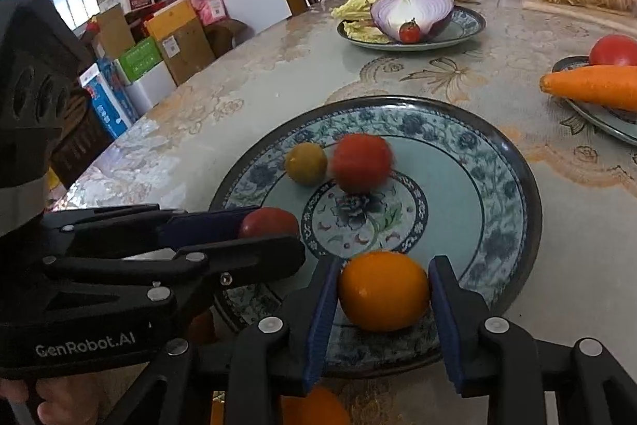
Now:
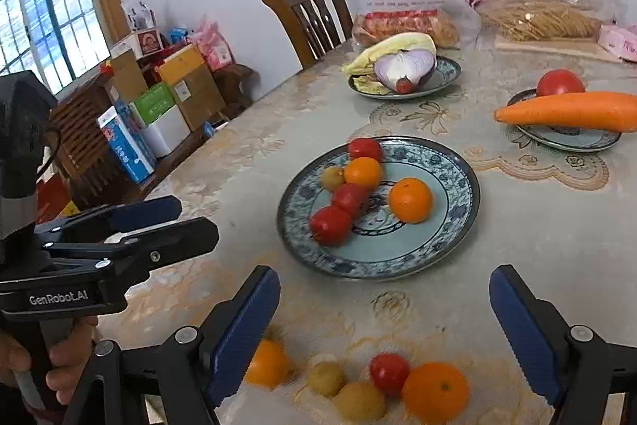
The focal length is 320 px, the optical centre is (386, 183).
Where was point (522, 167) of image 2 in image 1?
[577, 164]
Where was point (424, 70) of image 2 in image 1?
[438, 15]
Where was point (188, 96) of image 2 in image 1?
[176, 52]
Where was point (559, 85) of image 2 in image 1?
[620, 56]
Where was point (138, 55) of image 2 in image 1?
[126, 10]
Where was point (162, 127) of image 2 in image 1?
[146, 84]
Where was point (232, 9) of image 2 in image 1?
out of view
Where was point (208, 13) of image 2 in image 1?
out of view
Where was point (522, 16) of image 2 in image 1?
out of view
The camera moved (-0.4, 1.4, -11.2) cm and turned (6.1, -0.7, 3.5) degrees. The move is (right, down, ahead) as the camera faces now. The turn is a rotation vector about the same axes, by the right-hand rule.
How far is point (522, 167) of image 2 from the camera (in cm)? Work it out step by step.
In image 1: (577, 164)
Lens distortion: too large to triangulate
Depth ≈ 29.8 cm
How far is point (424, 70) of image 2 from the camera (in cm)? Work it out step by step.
In image 1: (438, 15)
Lens distortion: too large to triangulate
Depth ≈ 41.2 cm
